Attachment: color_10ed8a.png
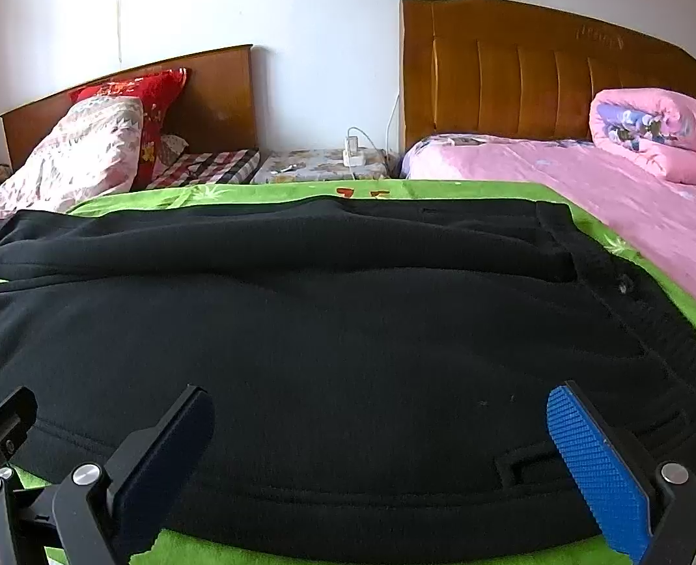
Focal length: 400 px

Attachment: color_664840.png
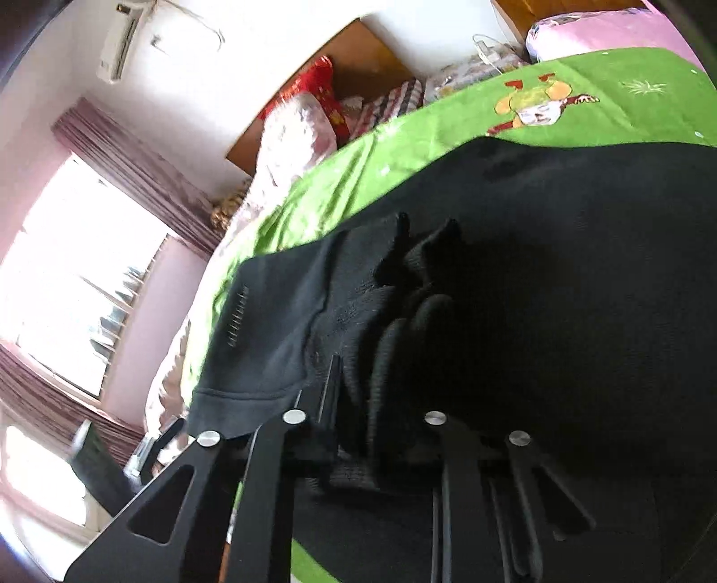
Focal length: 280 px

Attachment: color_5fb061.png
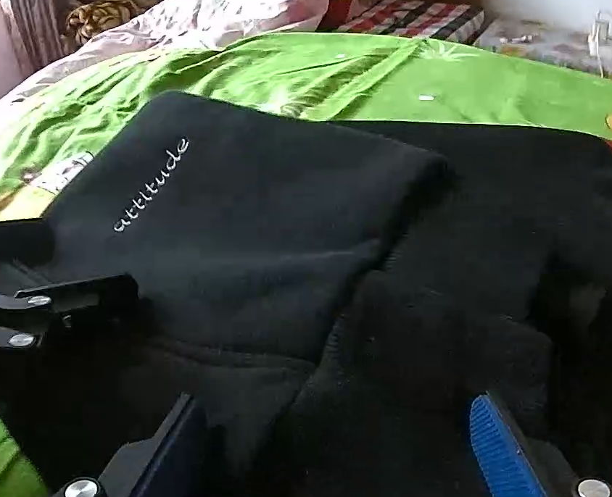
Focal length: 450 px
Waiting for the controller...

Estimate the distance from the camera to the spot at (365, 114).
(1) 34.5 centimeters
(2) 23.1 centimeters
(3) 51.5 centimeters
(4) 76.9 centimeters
1
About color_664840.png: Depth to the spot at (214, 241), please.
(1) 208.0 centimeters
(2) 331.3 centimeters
1
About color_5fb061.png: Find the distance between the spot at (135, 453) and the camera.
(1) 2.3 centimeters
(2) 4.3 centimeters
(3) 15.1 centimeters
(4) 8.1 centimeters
4
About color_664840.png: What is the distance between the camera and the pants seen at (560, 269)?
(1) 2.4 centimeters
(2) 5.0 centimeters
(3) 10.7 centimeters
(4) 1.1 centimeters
3
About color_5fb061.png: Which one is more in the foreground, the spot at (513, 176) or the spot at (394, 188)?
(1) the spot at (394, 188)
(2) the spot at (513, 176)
1
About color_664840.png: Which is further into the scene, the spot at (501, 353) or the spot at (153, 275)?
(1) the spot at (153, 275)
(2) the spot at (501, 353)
1
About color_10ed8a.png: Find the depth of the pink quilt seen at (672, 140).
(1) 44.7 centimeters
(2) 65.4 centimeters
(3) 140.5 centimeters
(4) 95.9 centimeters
4
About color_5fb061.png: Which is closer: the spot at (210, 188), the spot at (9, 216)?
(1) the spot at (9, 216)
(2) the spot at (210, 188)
2
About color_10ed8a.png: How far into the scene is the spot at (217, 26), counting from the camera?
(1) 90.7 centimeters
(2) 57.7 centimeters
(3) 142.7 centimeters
3
